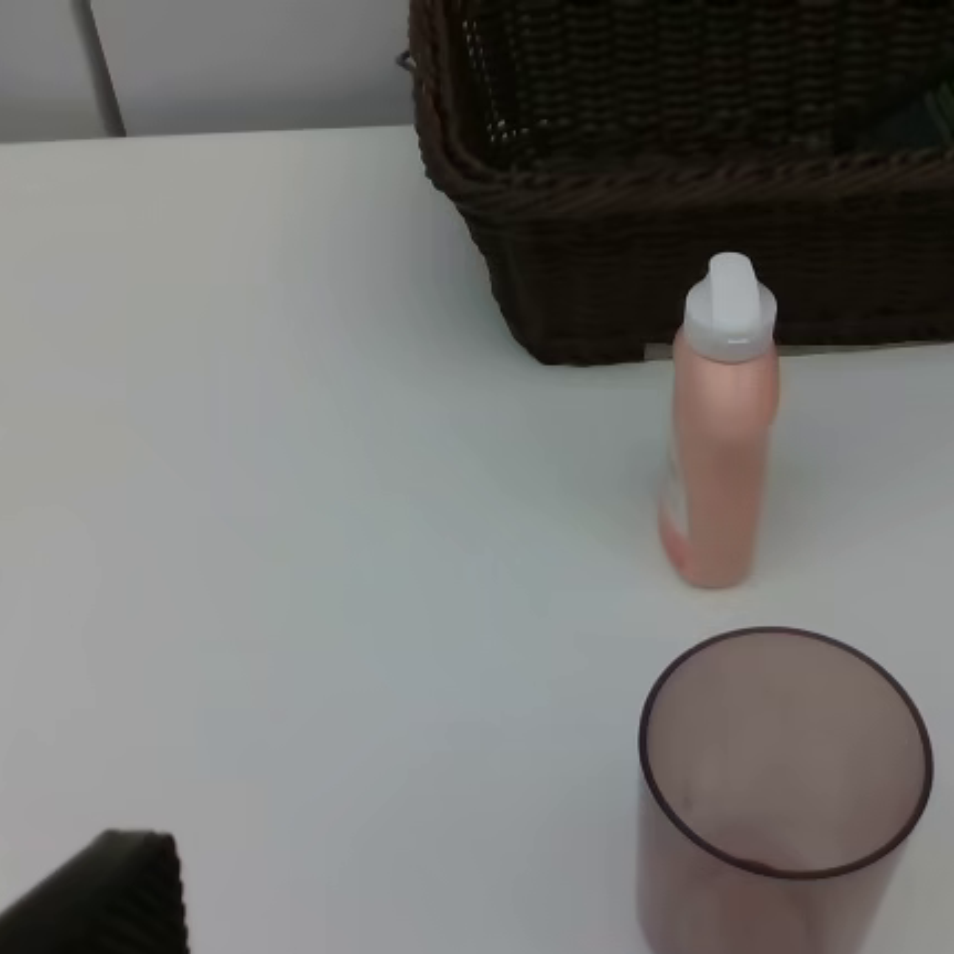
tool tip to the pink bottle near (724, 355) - 29.9 centimetres
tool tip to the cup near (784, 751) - 25.4 centimetres
